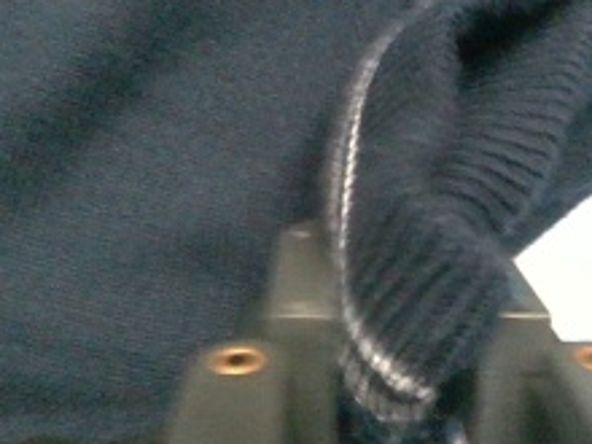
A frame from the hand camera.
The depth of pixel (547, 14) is 4.3 inches.
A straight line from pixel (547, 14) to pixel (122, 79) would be 3.5 inches long.
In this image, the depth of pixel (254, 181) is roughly 4.7 inches.
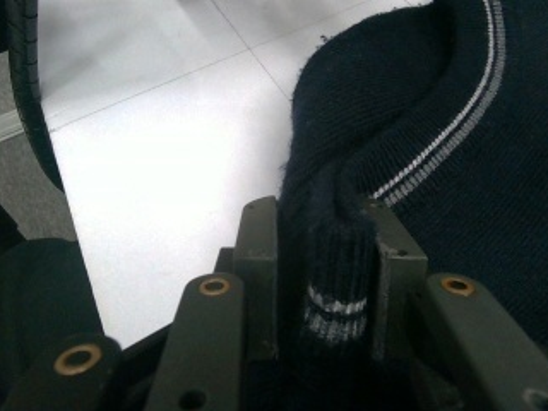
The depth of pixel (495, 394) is 1.9 inches.
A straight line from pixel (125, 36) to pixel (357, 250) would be 7.5 inches long.
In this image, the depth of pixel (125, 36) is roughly 8.1 inches.
